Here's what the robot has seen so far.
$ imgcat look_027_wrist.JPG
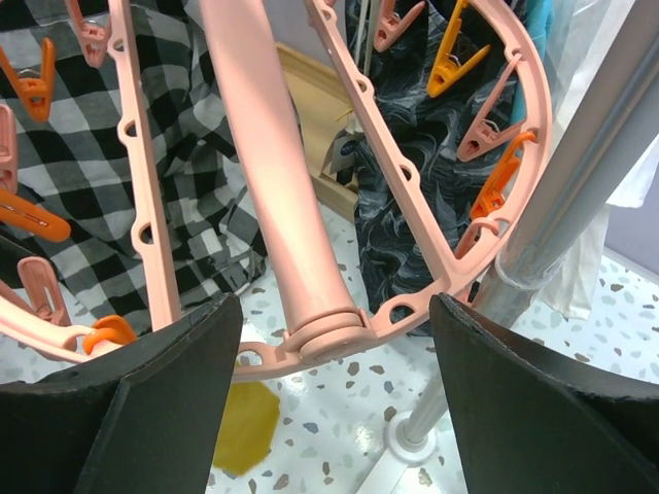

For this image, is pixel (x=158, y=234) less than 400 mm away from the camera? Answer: yes
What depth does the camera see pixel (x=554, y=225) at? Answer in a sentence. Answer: The distance between the lens and pixel (x=554, y=225) is 129 mm.
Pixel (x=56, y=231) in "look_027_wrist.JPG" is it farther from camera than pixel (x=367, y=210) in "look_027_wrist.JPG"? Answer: no
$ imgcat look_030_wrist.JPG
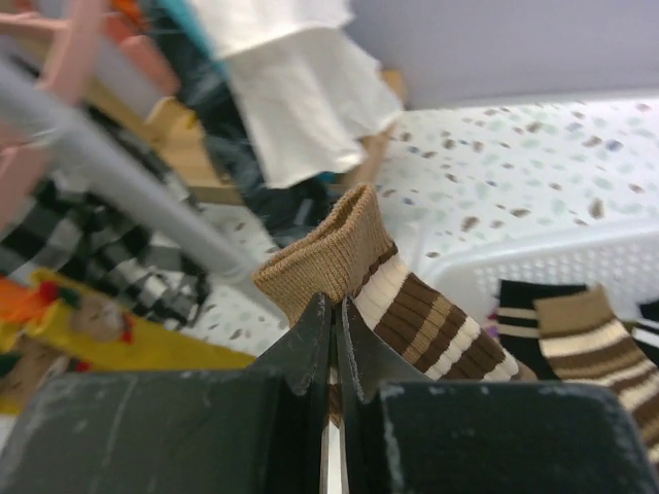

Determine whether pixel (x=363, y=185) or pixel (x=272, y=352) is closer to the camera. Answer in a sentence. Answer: Of the two, pixel (x=363, y=185) and pixel (x=272, y=352), the one nearest the camera is pixel (x=272, y=352).
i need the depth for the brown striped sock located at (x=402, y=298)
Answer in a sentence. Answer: The camera is separated from the brown striped sock located at (x=402, y=298) by 162 mm.
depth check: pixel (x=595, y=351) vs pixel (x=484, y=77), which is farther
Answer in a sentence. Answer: Between pixel (x=595, y=351) and pixel (x=484, y=77), the greater distance from the camera belongs to pixel (x=484, y=77).
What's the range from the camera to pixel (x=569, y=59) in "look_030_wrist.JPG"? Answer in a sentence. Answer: Pixel (x=569, y=59) in "look_030_wrist.JPG" sits 523 mm from the camera.
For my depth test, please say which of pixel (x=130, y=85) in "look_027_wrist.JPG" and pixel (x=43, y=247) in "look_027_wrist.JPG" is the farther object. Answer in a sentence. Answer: Of the pair pixel (x=130, y=85) in "look_027_wrist.JPG" and pixel (x=43, y=247) in "look_027_wrist.JPG", the one farther out is pixel (x=43, y=247) in "look_027_wrist.JPG".
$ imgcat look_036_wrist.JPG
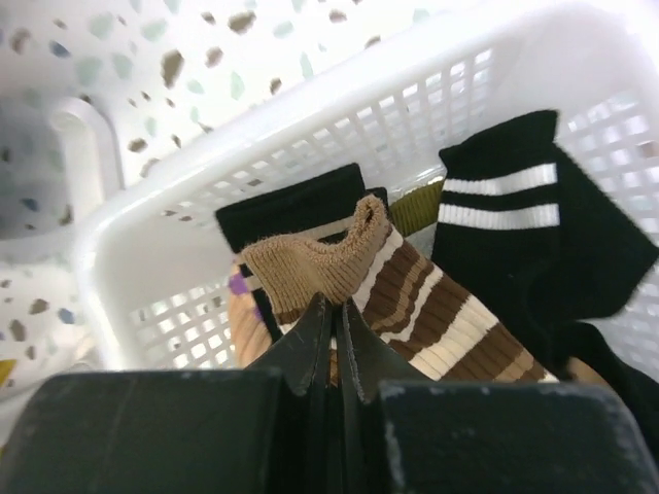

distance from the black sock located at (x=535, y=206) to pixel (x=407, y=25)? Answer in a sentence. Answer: Taking depth into account, the black sock located at (x=535, y=206) and pixel (x=407, y=25) are 141 mm apart.
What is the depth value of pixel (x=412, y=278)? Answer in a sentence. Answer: Pixel (x=412, y=278) has a depth from the camera of 160 mm.
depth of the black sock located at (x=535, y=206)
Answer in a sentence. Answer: Along the camera's viewing axis, the black sock located at (x=535, y=206) is 187 mm out.
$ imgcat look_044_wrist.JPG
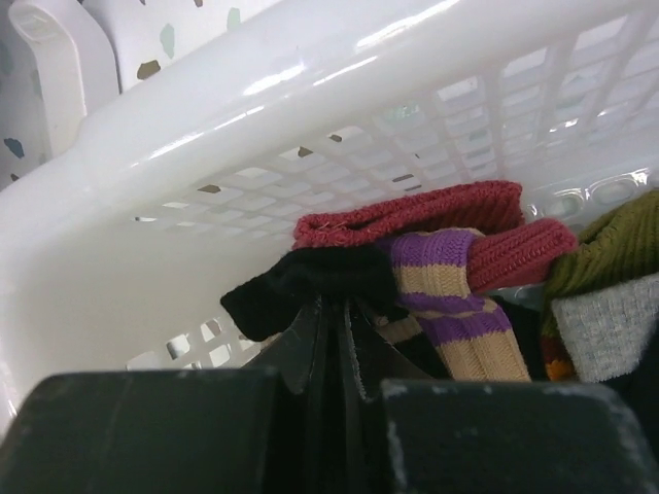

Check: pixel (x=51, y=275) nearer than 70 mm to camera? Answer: no
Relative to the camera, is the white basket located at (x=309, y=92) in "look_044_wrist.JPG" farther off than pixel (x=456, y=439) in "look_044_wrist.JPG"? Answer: yes
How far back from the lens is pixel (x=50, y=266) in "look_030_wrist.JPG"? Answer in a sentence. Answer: The camera is separated from pixel (x=50, y=266) in "look_030_wrist.JPG" by 575 mm.
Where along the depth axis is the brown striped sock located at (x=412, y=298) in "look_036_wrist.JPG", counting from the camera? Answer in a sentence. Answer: The image puts the brown striped sock located at (x=412, y=298) in "look_036_wrist.JPG" at a depth of 161 mm.
